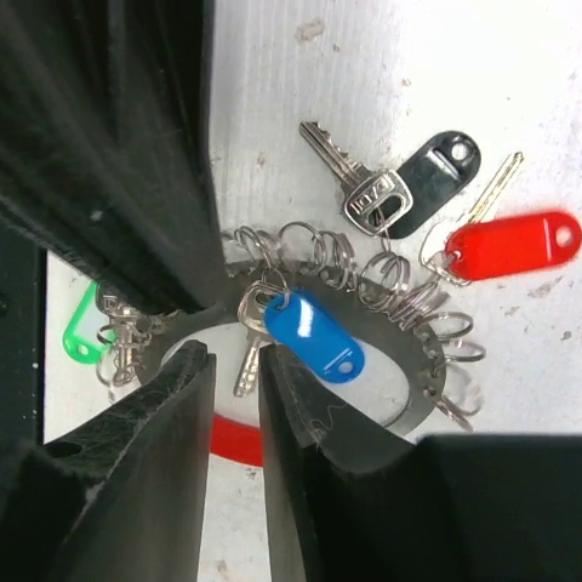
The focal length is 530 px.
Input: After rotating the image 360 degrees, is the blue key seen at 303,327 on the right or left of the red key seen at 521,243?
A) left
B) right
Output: A
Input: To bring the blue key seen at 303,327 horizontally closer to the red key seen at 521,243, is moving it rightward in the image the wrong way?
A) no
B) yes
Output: A
